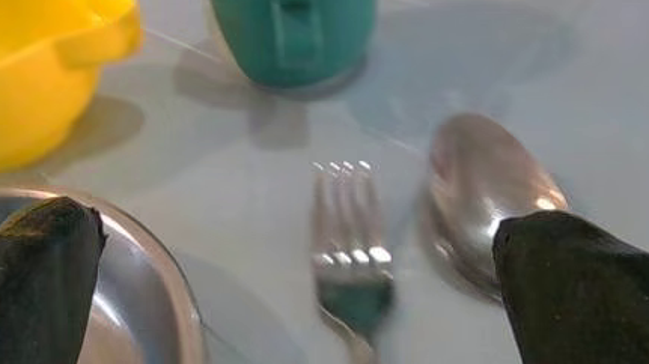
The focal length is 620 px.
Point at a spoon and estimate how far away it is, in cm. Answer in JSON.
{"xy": [485, 181], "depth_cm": 18.0}
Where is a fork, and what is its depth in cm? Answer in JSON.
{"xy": [351, 257], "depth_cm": 18.8}
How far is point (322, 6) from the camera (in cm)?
22.2
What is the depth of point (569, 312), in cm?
7.8
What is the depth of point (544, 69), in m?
0.265
